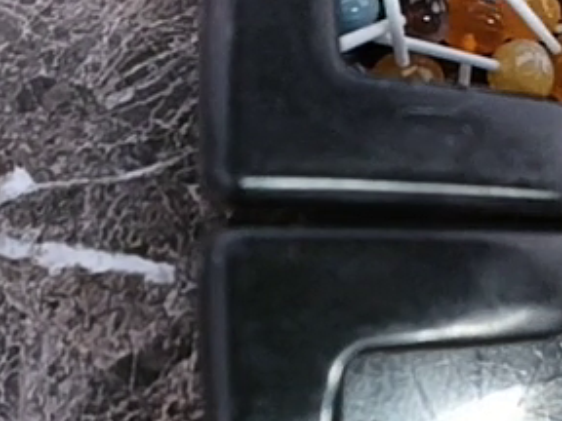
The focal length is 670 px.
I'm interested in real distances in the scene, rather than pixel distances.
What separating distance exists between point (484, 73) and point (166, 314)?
0.086 m

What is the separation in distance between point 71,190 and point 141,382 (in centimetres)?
4.6

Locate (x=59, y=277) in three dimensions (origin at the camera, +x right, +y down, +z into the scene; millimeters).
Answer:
(-49, 14, 143)

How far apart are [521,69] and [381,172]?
0.317 ft

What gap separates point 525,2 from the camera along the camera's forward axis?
135 millimetres

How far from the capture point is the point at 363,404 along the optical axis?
5.05 inches

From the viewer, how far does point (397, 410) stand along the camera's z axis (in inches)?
5.08

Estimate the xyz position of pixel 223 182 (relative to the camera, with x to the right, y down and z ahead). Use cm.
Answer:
(-0.4, -0.2, 4.8)

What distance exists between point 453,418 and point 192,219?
7.1 cm

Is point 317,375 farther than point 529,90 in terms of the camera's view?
No

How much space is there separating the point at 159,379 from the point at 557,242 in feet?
0.360

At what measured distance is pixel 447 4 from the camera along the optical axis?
13.2 cm

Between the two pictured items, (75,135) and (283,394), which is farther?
(75,135)

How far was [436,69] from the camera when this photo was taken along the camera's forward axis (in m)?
0.129

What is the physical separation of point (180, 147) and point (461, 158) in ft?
0.343

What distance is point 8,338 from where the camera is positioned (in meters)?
0.141

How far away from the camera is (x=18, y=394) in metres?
0.140

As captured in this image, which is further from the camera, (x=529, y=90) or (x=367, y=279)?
(x=529, y=90)

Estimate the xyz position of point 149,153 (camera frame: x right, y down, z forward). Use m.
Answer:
(-0.029, -0.013, 0.148)

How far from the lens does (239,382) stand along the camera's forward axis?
0.156ft

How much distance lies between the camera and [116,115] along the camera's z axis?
0.485ft
